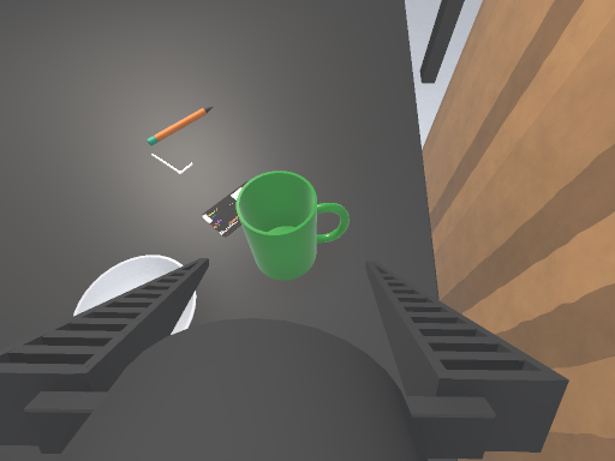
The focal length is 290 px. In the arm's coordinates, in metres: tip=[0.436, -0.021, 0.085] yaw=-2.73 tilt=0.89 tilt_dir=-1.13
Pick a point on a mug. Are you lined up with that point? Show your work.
Mug: pixel (284, 211)
Spot straight below the gripper: (300, 334)
Offset right in the image ~ -0.022 m
Offset up in the image ~ 0.139 m
Image right, in the arm's axes = (cos(yaw), sin(yaw)) = (cos(-2.73), sin(-2.73)) = (-0.916, -0.400)
Image up, in the arm's axes = (-sin(yaw), cos(yaw)) = (0.400, -0.916)
Move = offset right * image right + offset up * image up = -0.022 * (-0.916, -0.400) + 0.139 * (0.400, -0.916) = (0.076, -0.119) m
New position = tip + move = (0.436, -0.021) + (0.076, -0.119) = (0.512, -0.140) m
Distance to move = sqrt(0.076**2 + (-0.119)**2) = 0.141 m
Lined up (within 0.02 m)? 0.141 >= 0.02, so no
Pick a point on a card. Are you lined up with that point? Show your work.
Card: pixel (225, 214)
Spot straight below the gripper: (300, 334)
Offset right in the image ~ -0.109 m
Offset up in the image ~ 0.161 m
Image right, in the arm's axes = (cos(yaw), sin(yaw)) = (cos(-2.73), sin(-2.73)) = (-0.916, -0.400)
Image up, in the arm's axes = (-sin(yaw), cos(yaw)) = (0.400, -0.916)
Move = offset right * image right + offset up * image up = -0.109 * (-0.916, -0.400) + 0.161 * (0.400, -0.916) = (0.164, -0.104) m
New position = tip + move = (0.436, -0.021) + (0.164, -0.104) = (0.600, -0.125) m
Distance to move = sqrt(0.164**2 + (-0.104)**2) = 0.194 m
Lined up (within 0.02 m)? 0.194 >= 0.02, so no
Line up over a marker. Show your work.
Marker: pixel (178, 126)
Spot straight below the gripper: (300, 334)
Offset right in the image ~ -0.215 m
Offset up in the image ~ 0.336 m
Image right, in the arm's axes = (cos(yaw), sin(yaw)) = (cos(-2.73), sin(-2.73)) = (-0.916, -0.400)
Image up, in the arm's axes = (-sin(yaw), cos(yaw)) = (0.400, -0.916)
Move = offset right * image right + offset up * image up = -0.215 * (-0.916, -0.400) + 0.336 * (0.400, -0.916) = (0.331, -0.222) m
New position = tip + move = (0.436, -0.021) + (0.331, -0.222) = (0.767, -0.243) m
Distance to move = sqrt(0.331**2 + (-0.222)**2) = 0.399 m
Lined up before the move (within 0.02 m)? 0.399 >= 0.02, so no
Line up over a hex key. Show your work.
Hex key: pixel (171, 166)
Spot straight below the gripper: (300, 334)
Offset right in the image ~ -0.206 m
Offset up in the image ~ 0.249 m
Image right, in the arm's axes = (cos(yaw), sin(yaw)) = (cos(-2.73), sin(-2.73)) = (-0.916, -0.400)
Image up, in the arm's axes = (-sin(yaw), cos(yaw)) = (0.400, -0.916)
Move = offset right * image right + offset up * image up = -0.206 * (-0.916, -0.400) + 0.249 * (0.400, -0.916) = (0.288, -0.146) m
New position = tip + move = (0.436, -0.021) + (0.288, -0.146) = (0.724, -0.167) m
Distance to move = sqrt(0.288**2 + (-0.146)**2) = 0.323 m
Lined up before the move (within 0.02 m)? 0.323 >= 0.02, so no
